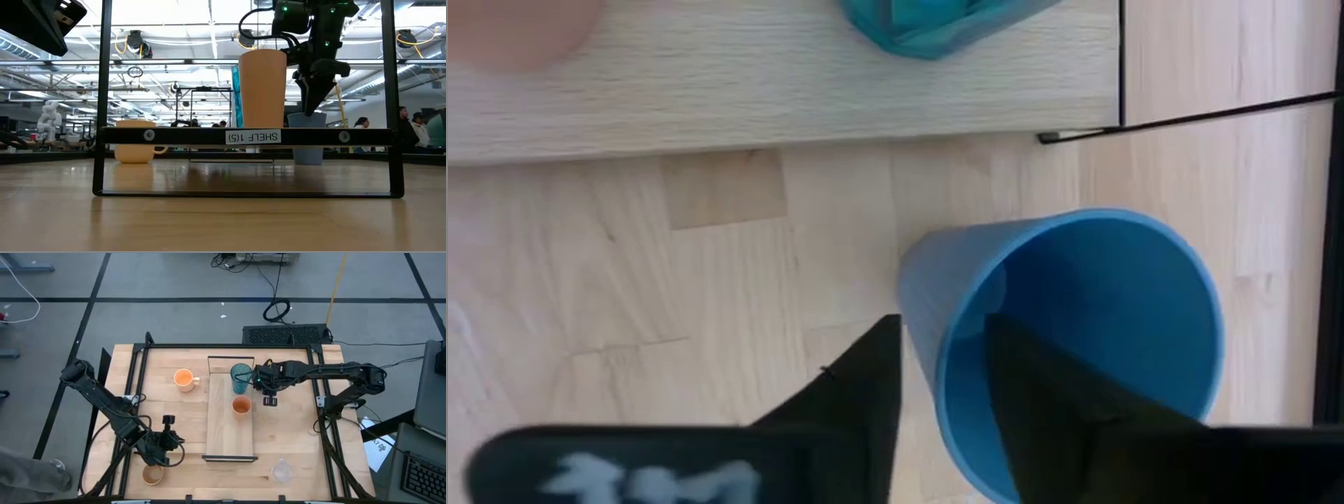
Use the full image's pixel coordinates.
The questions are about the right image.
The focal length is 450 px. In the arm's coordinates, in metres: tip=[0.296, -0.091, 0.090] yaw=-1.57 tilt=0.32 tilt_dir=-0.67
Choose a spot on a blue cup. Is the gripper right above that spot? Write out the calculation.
Blue cup: at (1080, 343)
Where the gripper would land: (941, 332)
Error right in the image: about 0.065 m
Error up in the image: about -0.020 m
Image right, in the arm's axes = (cos(yaw), sin(yaw)) = (cos(-1.57), sin(-1.57)) = (0.001, -1.000)
Image up, in the arm's axes = (-sin(yaw), cos(yaw)) = (1.000, 0.001)
Move = error right * image right + error up * image up = 0.065 * (0.001, -1.000) + (-0.020) * (1.000, 0.001) = (-0.020, -0.065) m
Goal = tip + move = (0.296, -0.091) + (-0.020, -0.065) = (0.276, -0.156) m
Distance to move = sqrt((-0.020)^2 + (-0.065)^2) = 0.068 m
Lined up (within 0.02 m)? 0.068 >= 0.02, so no
